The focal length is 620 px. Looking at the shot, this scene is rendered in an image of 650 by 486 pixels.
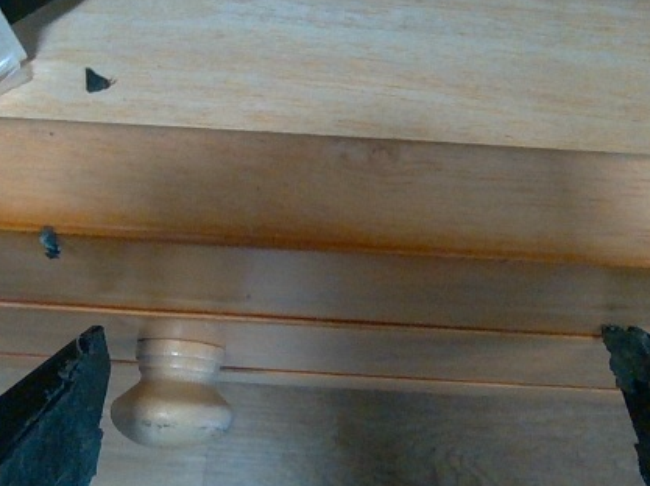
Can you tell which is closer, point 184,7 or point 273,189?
point 273,189

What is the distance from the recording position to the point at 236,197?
0.247ft

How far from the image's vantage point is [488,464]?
0.445 m

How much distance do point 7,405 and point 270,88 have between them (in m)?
0.140

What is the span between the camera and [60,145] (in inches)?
3.01

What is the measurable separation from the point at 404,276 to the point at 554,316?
0.100 feet

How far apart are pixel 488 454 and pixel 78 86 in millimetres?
377

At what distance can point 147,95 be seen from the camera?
0.191 metres

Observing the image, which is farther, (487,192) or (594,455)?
(594,455)

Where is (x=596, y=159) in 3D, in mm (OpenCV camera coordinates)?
(35, -11, 82)

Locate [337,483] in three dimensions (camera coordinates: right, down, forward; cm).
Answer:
(0.8, 16.4, 43.5)

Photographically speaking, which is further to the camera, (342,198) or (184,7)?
(184,7)

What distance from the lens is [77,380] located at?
82mm

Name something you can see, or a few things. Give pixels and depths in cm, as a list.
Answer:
- round pale knob [173,390]: 11.3 cm

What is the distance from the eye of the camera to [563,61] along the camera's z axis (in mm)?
209

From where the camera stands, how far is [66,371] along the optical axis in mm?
81

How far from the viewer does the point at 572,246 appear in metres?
0.080
